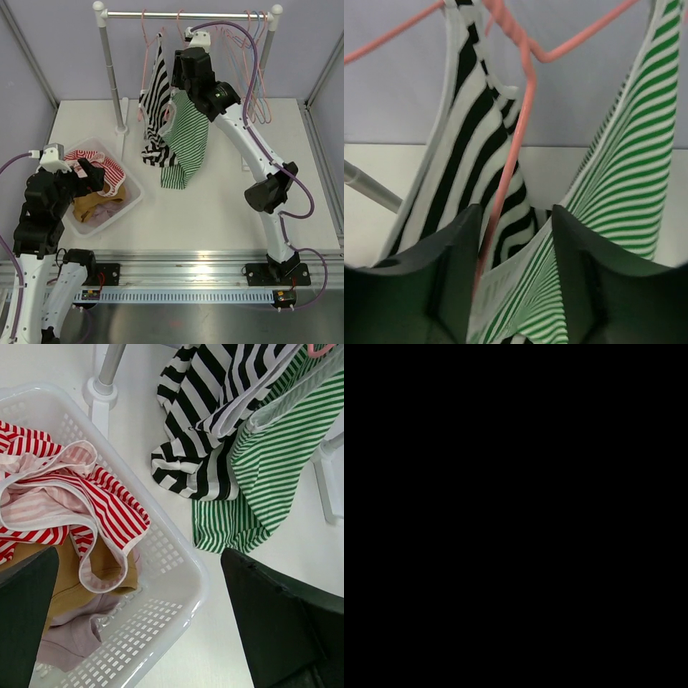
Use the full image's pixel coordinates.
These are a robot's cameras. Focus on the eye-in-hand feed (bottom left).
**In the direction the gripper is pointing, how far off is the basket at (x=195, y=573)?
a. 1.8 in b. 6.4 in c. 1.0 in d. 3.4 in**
d

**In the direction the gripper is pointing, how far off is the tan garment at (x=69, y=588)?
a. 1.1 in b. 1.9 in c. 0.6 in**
b

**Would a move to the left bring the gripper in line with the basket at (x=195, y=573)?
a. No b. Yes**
a

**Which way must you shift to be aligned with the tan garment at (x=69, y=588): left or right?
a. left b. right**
a

